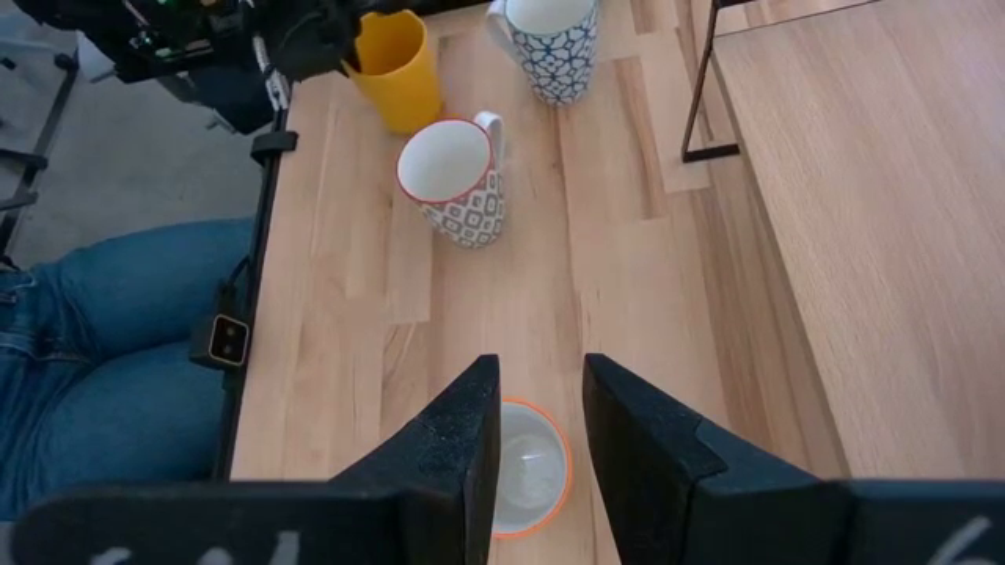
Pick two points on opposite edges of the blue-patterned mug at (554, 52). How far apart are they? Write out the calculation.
Physical span ~ 8.7 cm
Edges: (506, 52), (594, 52)
Span in the image = 594 - 506 = 88 px
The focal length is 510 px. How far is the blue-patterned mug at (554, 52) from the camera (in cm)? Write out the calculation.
Distance from the camera = focal length * physical span / span in the image = 510 * 8.7 / 88 = 50.4 cm
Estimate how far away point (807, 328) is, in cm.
27.5
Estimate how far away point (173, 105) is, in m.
1.99
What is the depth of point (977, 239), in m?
0.27
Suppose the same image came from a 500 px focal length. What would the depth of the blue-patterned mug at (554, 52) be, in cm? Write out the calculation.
Distance from the camera = focal length * physical span / span in the image = 500 * 8.7 / 88 = 49.4 cm
